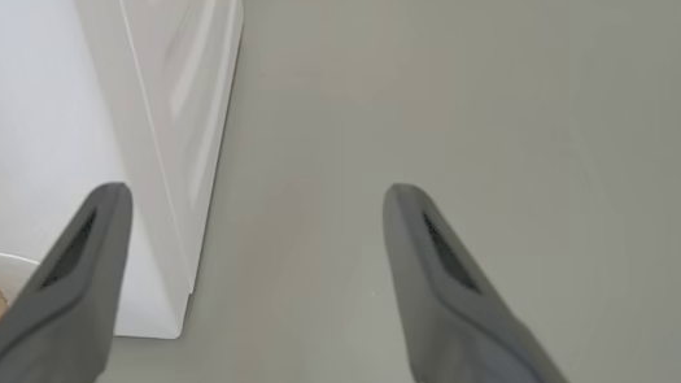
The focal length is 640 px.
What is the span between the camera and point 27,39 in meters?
0.26

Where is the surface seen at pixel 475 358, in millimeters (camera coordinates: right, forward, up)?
(15, 79, -19)

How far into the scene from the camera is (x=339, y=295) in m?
0.54

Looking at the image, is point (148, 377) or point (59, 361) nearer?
point (59, 361)

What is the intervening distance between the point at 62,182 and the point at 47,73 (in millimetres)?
83

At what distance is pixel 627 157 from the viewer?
2.134 feet

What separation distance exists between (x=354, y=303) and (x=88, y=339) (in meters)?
0.47

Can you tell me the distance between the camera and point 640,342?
53.2cm

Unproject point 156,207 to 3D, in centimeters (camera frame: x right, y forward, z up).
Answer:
(-11.3, 38.6, -1.1)

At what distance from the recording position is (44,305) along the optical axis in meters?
0.07

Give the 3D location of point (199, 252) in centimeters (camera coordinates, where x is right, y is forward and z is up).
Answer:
(-11.5, 51.7, -5.0)

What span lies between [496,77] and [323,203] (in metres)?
0.26

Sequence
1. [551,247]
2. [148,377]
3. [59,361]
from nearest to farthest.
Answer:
[59,361]
[148,377]
[551,247]

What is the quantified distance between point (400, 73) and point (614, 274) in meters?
0.29

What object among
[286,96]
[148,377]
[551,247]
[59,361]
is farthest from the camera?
[286,96]

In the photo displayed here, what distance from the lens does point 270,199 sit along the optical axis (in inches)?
23.82

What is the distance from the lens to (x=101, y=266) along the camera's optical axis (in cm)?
8.3

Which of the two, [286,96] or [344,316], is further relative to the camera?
[286,96]

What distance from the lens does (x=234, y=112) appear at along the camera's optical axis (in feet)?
2.21

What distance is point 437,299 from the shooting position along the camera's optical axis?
0.280ft

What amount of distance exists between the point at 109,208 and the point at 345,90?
626mm

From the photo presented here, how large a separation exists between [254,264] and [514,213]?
23.2 centimetres

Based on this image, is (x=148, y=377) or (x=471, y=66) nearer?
(x=148, y=377)
